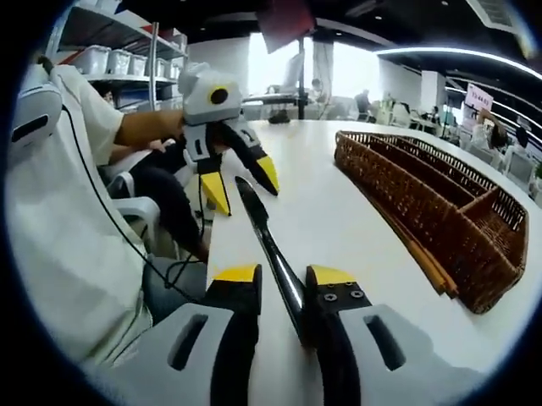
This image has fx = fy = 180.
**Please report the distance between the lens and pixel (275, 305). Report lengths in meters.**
Roughly 0.097m

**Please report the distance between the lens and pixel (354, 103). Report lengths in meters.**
Roughly 3.164m

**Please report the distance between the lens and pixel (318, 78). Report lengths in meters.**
Roughly 3.432m

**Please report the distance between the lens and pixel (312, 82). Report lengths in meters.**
Roughly 3.307m

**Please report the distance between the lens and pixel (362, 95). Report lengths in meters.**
Roughly 3.266m

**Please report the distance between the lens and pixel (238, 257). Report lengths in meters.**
Roughly 0.131m

